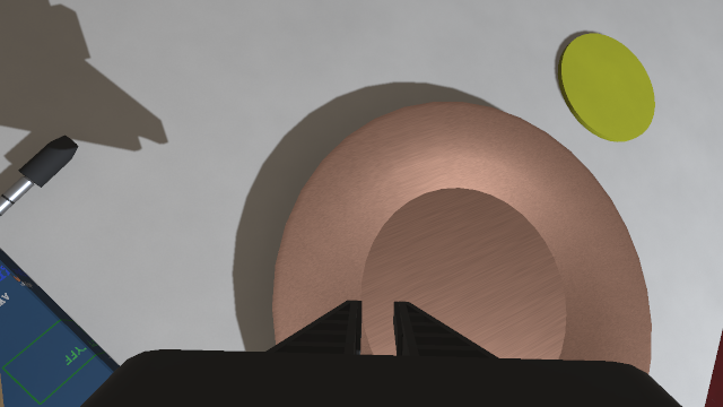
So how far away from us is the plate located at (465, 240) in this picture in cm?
roughly 30.1 centimeters

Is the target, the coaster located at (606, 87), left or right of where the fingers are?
right

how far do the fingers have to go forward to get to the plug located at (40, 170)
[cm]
roughly 6.1 centimeters

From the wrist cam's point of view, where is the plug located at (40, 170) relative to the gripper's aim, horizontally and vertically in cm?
left by 16.1 centimeters, then up by 4.4 centimeters

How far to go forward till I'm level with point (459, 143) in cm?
roughly 14.5 centimeters

